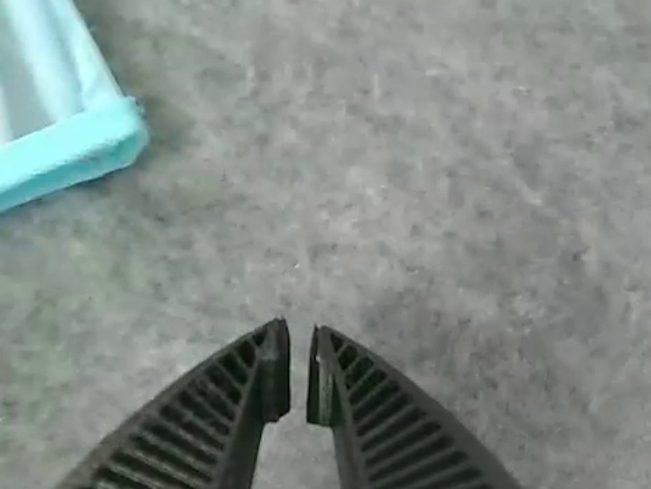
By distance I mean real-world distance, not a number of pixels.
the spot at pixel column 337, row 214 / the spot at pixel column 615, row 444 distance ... 5 inches
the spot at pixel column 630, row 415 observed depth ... 8 inches
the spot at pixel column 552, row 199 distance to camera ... 9 inches
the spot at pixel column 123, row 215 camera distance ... 8 inches
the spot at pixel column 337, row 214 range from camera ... 8 inches
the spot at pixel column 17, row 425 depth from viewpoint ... 7 inches
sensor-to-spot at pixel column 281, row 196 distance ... 8 inches
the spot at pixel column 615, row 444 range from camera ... 8 inches
